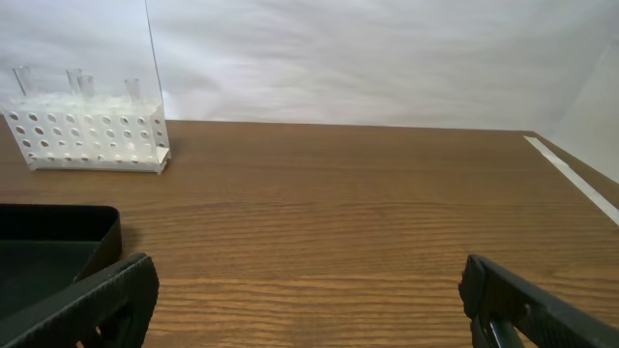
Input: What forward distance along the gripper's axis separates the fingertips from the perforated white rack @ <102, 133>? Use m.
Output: 0.323 m
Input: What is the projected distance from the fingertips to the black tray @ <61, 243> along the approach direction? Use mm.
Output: 180 mm
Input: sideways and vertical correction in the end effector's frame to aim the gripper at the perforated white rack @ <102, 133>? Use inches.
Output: left: 11.2 in; down: 3.0 in
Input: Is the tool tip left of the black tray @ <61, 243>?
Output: no
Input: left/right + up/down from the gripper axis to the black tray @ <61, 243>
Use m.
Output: left: 0.263 m; down: 0.144 m
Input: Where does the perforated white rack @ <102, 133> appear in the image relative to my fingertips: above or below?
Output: above
